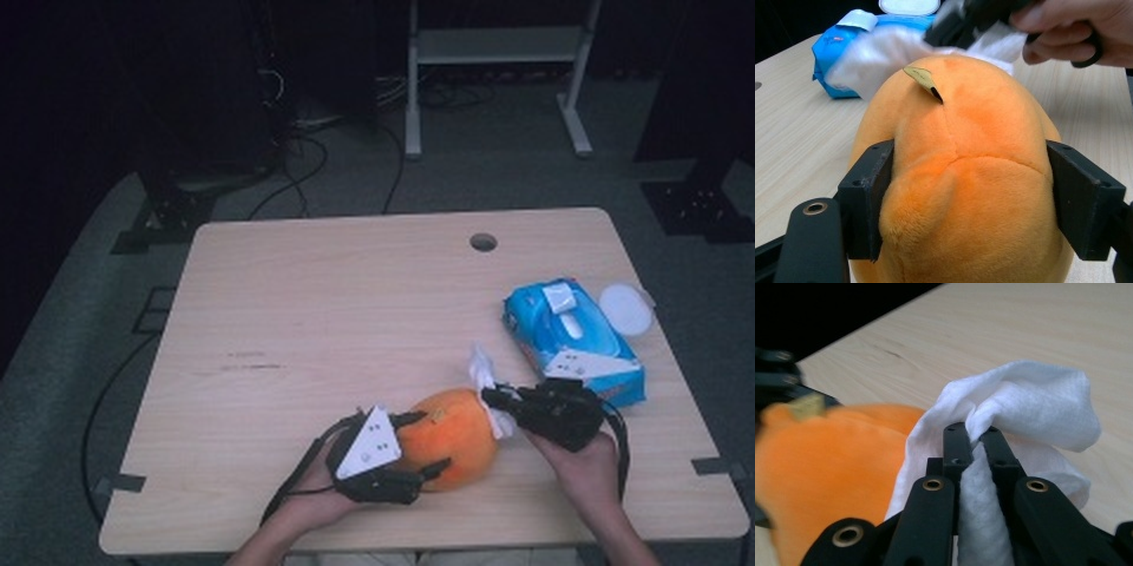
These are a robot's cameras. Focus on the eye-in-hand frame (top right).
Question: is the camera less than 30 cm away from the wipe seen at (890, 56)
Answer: Yes

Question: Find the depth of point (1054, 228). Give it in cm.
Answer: 8.1 cm

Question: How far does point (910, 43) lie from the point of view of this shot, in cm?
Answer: 15.3 cm

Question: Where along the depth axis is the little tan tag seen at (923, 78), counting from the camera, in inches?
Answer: 3.6 in

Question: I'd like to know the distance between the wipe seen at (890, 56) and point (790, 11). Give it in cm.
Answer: 145.7 cm

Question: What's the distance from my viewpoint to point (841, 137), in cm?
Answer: 27.0 cm

